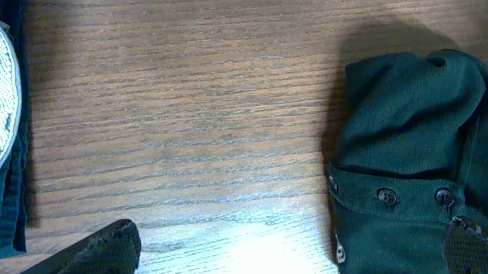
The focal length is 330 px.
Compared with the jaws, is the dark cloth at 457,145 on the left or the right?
For the dark cloth at 457,145, it's right.

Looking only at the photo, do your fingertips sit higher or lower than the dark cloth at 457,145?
In the photo, the fingertips appear lower than the dark cloth at 457,145.

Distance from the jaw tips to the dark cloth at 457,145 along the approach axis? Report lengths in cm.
Roughly 13.1 cm.

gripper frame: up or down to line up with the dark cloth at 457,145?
Go down.

